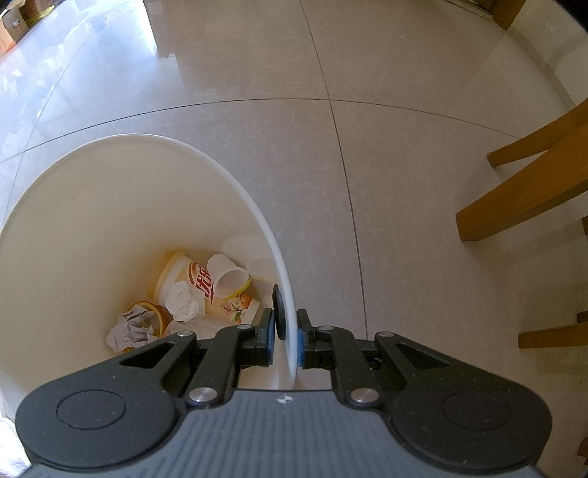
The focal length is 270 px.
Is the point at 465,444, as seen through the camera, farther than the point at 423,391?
No

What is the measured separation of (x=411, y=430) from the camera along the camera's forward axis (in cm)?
4.7

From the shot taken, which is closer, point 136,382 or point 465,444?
point 465,444

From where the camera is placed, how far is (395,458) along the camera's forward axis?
0.040m

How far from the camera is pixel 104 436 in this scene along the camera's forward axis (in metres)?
0.037

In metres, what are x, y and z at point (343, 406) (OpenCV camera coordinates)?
(0.010, 0.034, 0.058)

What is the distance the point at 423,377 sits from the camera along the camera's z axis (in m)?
0.067

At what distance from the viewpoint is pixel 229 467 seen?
39 mm

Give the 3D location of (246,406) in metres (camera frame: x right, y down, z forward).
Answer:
(-0.013, 0.034, 0.058)

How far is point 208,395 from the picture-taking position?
59 mm

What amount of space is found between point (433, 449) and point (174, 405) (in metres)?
0.058

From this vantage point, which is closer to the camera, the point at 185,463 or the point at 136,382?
the point at 185,463

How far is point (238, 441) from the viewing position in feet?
0.151

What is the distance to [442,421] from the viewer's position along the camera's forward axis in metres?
0.048

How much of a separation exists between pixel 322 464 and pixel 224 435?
0.021m

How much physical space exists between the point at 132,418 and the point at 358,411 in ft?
0.172

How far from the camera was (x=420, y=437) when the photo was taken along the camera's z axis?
0.044m

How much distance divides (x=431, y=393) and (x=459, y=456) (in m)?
0.023

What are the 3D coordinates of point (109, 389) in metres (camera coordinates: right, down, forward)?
(-0.050, 0.033, 0.052)
